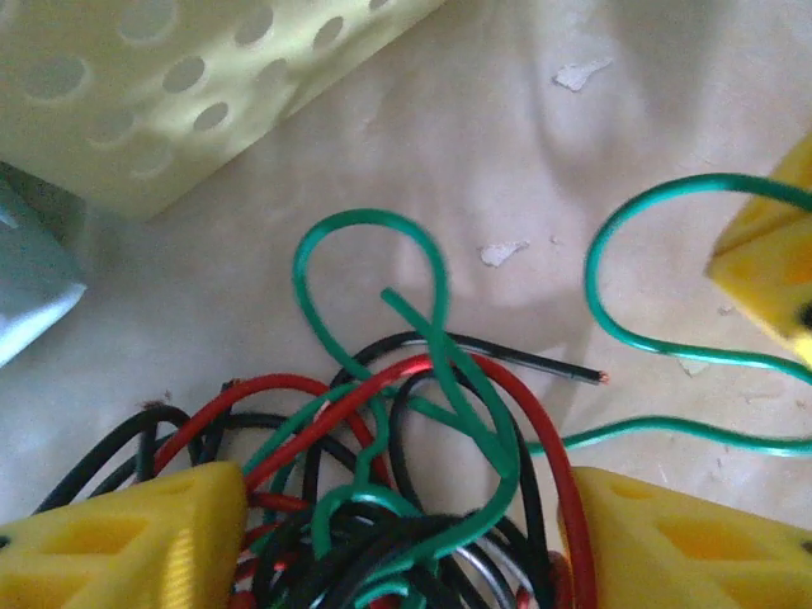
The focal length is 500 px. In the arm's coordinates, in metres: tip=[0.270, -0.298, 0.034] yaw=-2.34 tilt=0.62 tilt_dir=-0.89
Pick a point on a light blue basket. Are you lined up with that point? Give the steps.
Light blue basket: at (41, 278)
Where the gripper would land if lowered straight down: (401, 490)
Error right in the picture ≈ -0.069 m
Error up in the picture ≈ 0.039 m
Picture right, in the arm's axes = (cos(yaw), sin(yaw)) = (cos(-2.34), sin(-2.34)) = (-0.696, -0.718)
Picture up, in the arm's axes = (-sin(yaw), cos(yaw)) = (0.718, -0.696)
Move = error right * picture right + error up * picture up = -0.069 * (-0.696, -0.718) + 0.039 * (0.718, -0.696) = (0.076, 0.022) m
Goal = tip + move = (0.270, -0.298) + (0.076, 0.022) = (0.346, -0.276) m
Length of the move = sqrt(0.076^2 + 0.022^2) = 0.079 m
Lined up (within 0.02 m)? 0.079 >= 0.02, so no
